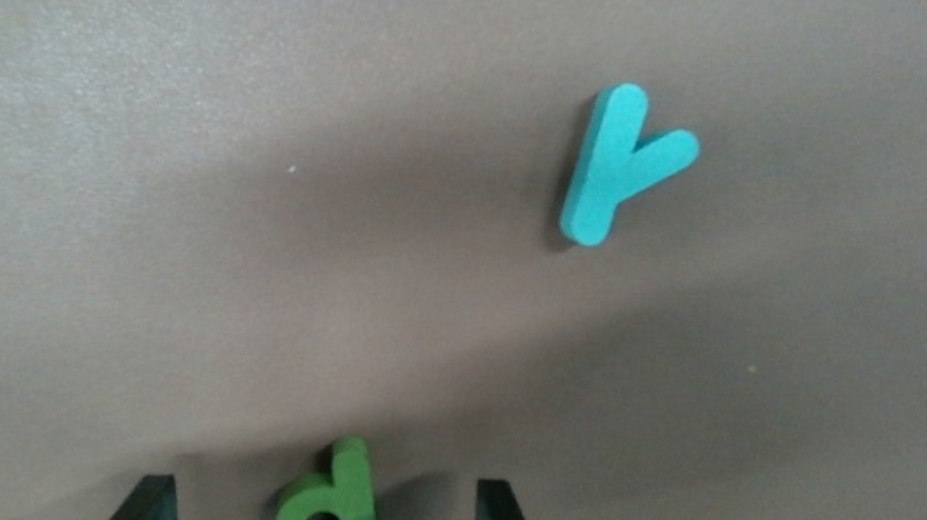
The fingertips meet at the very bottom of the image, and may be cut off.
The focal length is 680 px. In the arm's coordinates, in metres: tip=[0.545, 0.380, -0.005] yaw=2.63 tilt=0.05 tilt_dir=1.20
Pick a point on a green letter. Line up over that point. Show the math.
Green letter: pixel (329, 505)
Going straight down, the gripper lands at: (330, 506)
Offset right in the image ~ 0.000 m
Offset up in the image ~ 0.004 m
Image right, in the arm's axes = (cos(yaw), sin(yaw)) = (cos(2.63), sin(2.63)) = (-0.872, 0.490)
Image up, in the arm's axes = (-sin(yaw), cos(yaw)) = (-0.490, -0.872)
Move = offset right * image right + offset up * image up = 0.000 * (-0.872, 0.490) + 0.004 * (-0.490, -0.872) = (-0.002, -0.003) m
Target = tip + move = (0.545, 0.380) + (-0.002, -0.003) = (0.543, 0.377) m
Distance to move = sqrt((-0.002)**2 + (-0.003)**2) = 0.004 m
Lined up before moving (within 0.02 m)? 0.004 < 0.02, so yes
